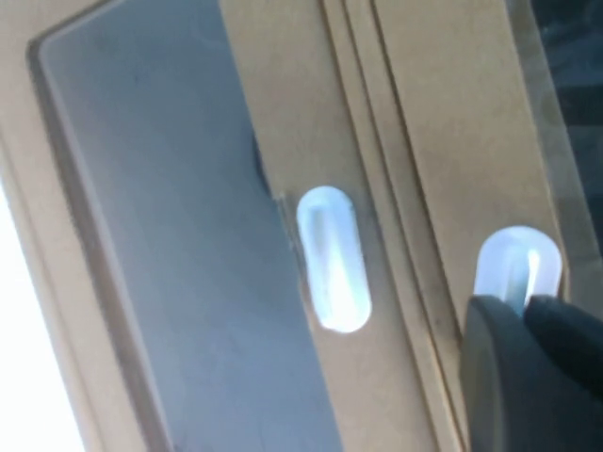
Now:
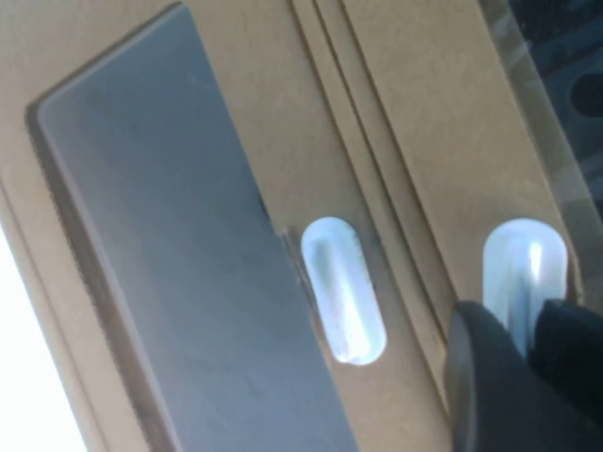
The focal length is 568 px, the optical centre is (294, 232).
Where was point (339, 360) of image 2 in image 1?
[323, 325]
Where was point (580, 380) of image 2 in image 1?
on the gripper
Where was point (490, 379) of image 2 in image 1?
on the gripper
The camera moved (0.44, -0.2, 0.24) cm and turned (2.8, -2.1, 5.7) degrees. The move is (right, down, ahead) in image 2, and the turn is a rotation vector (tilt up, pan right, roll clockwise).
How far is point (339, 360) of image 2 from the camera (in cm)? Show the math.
Same point in image 1: (323, 325)
Lens distortion: small
With the camera's turn undone = (323, 325) rotated by (-2.8, 2.1, -5.7) degrees = (355, 350)
Parallax in x = 355 - 339 = 16 px
Pixels from centre = 355 - 294 = 61 px
Depth = (focal length × move right - pixels from centre × move ahead) / parallax = (568 × 0.44 - 61 × 0.24) / 16 = (249.92 - 14.64) / 16 = 235.28 / 16 = 14.7 cm
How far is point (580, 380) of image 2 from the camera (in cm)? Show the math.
Same point in image 1: it moves with the camera, so can't triangulate
Depth ≈ 10.0 cm
